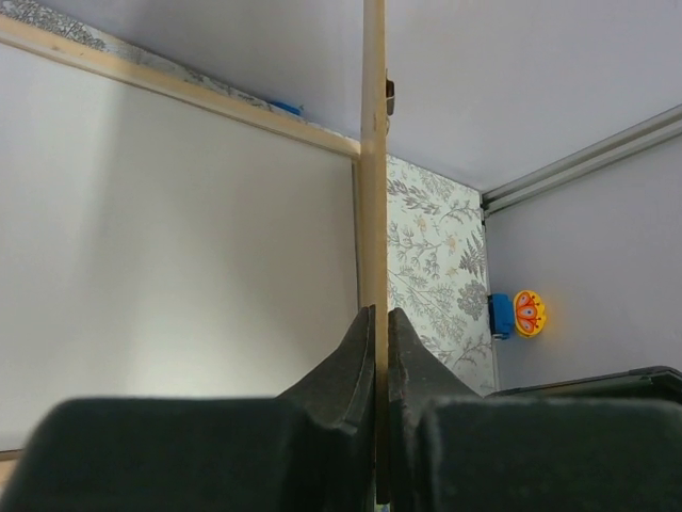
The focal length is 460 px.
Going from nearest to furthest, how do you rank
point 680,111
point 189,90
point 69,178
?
point 69,178, point 189,90, point 680,111

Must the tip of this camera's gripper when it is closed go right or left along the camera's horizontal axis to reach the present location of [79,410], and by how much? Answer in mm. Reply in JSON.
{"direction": "left", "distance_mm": 33}

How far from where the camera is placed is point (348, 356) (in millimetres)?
100

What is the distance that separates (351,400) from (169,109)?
442 millimetres

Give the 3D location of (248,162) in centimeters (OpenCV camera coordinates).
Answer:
(-9.3, -9.6, 48.8)

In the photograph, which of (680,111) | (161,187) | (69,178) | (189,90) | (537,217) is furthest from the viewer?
(537,217)

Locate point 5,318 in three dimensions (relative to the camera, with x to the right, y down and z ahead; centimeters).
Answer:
(-23.2, 4.4, 34.1)

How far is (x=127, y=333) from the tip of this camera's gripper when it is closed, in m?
0.298

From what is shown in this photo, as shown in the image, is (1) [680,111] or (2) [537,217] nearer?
(1) [680,111]

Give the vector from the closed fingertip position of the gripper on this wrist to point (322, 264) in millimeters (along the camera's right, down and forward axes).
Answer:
(-32, -11, 357)

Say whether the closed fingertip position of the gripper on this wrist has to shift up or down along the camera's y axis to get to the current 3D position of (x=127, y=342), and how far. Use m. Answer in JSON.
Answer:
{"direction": "down", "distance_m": 0.049}

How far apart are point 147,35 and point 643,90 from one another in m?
0.523

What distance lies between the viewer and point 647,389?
39.4cm

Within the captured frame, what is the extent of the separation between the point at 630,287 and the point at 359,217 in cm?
35.5

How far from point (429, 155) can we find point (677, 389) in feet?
1.312

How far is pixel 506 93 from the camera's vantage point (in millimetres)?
504

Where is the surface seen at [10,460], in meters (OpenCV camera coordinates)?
(-0.212, 0.132, 0.315)

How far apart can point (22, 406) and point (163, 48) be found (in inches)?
13.06

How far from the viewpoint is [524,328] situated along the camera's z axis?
0.632 m

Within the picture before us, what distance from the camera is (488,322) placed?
2.099 ft

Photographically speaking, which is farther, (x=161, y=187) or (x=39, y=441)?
(x=161, y=187)

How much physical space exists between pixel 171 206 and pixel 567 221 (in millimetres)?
522

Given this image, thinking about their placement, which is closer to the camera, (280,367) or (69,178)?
(69,178)

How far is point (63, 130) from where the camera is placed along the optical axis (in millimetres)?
396

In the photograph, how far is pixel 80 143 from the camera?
15.79 inches

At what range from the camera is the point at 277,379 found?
44.0 cm

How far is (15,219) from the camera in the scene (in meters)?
0.361
